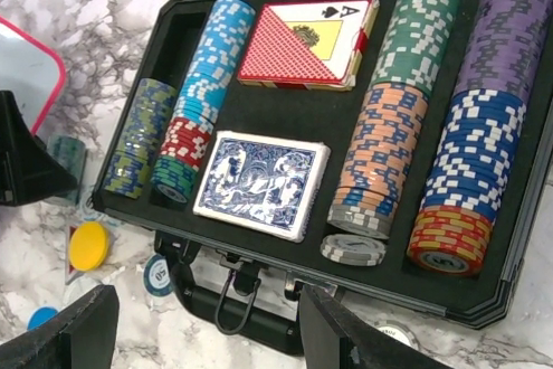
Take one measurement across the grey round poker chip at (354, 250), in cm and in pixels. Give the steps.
Physical size ~ 3.6 cm
Opposite edges: (322, 246), (383, 254)
Size in pixels = sqrt((383 - 322)**2 + (254 - 246)**2) = 62 px
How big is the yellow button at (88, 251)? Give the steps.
Physical size ~ 5.0 cm
Opposite edges: (86, 271), (92, 221)
Size in pixels = sqrt((92 - 86)**2 + (271 - 221)**2) = 50 px
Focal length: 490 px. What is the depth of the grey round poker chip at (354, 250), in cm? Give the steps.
Distance = focal length * physical size / size in pixels = 490 * 3.6 / 62 = 28.5 cm
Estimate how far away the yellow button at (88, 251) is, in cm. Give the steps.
Distance = focal length * physical size / size in pixels = 490 * 5.0 / 50 = 49.0 cm
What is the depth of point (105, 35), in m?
0.575
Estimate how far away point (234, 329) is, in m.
0.363
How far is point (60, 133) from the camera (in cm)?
56.9
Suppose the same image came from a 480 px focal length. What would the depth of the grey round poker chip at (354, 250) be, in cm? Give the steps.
Distance = focal length * physical size / size in pixels = 480 * 3.6 / 62 = 27.9 cm
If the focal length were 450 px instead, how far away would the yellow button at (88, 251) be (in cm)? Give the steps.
Distance = focal length * physical size / size in pixels = 450 * 5.0 / 50 = 45.0 cm
